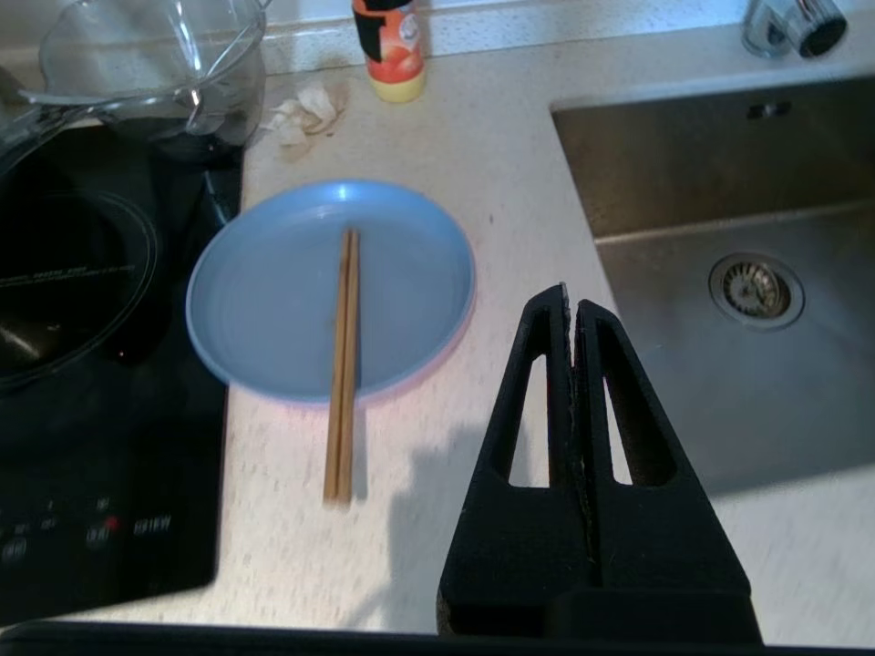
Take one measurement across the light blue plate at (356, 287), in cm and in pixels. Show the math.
Real size ≈ 20.8 cm
Edges: (191, 339), (471, 252)
Apparent size = sqrt((471 - 191)^2 + (339 - 252)^2) = 293 px
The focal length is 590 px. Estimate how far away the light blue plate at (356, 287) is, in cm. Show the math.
Depth = focal length * real size / apparent size = 590 * 20.8 / 293 = 41.9 cm
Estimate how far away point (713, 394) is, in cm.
65.9
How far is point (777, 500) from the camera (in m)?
0.375
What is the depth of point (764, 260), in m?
0.750
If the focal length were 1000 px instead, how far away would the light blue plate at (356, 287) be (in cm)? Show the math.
Depth = focal length * real size / apparent size = 1000 * 20.8 / 293 = 71.0 cm
